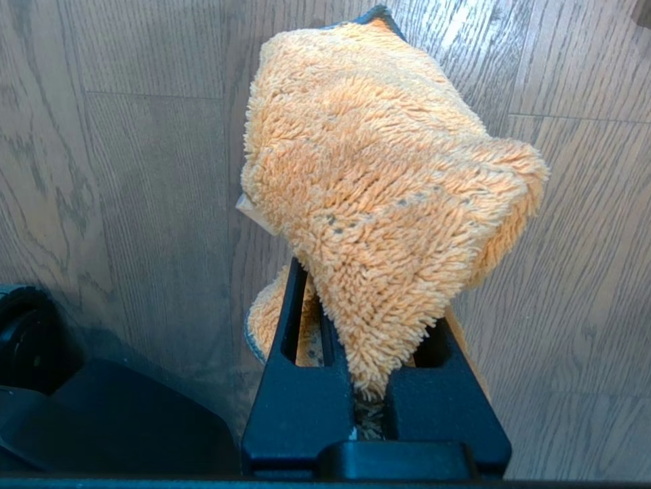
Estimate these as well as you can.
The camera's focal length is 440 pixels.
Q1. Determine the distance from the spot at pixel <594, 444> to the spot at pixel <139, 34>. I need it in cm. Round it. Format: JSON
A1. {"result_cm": 67}

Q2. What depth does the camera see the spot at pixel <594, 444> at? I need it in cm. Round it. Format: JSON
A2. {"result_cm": 54}

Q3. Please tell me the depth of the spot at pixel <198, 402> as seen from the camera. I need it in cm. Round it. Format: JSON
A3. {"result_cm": 52}

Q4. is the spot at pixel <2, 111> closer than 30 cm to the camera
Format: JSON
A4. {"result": false}

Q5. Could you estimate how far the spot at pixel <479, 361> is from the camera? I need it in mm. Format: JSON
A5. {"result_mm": 486}

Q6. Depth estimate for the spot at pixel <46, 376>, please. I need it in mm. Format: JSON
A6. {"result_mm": 462}

